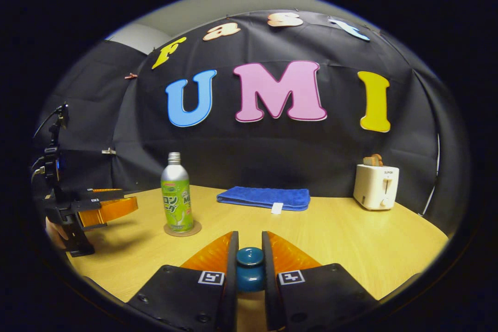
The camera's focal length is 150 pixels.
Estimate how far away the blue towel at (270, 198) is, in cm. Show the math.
Real size: about 38.0 cm
Edges: (216, 196), (309, 200)
Size in pixels = sqrt((309 - 216)^2 + (200 - 196)^2) = 93 px
Depth = focal length * real size / size in pixels = 150 * 38.0 / 93 = 61.3 cm
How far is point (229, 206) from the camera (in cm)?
53.3
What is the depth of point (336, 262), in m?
0.174
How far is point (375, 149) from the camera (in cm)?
46.9
